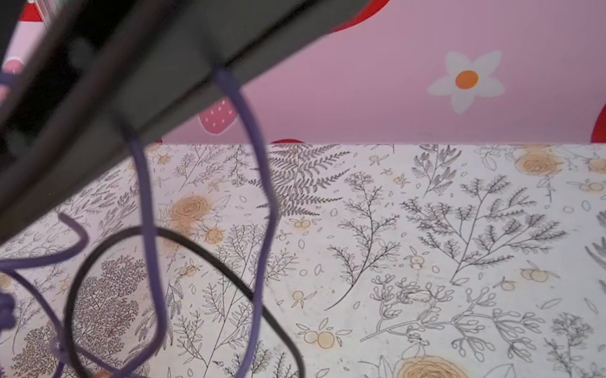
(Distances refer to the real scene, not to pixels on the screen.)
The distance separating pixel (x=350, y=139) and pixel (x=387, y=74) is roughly 7.6 centimeters.
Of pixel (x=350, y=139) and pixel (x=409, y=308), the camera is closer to pixel (x=409, y=308).
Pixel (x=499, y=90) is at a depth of 45.6 centimeters.
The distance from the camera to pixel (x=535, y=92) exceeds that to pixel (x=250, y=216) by 6.7 centimeters.
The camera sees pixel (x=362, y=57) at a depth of 46.2 centimeters.
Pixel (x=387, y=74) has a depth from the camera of 46.6 centimeters.
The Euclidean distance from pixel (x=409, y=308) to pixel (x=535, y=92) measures 25.2 centimeters.
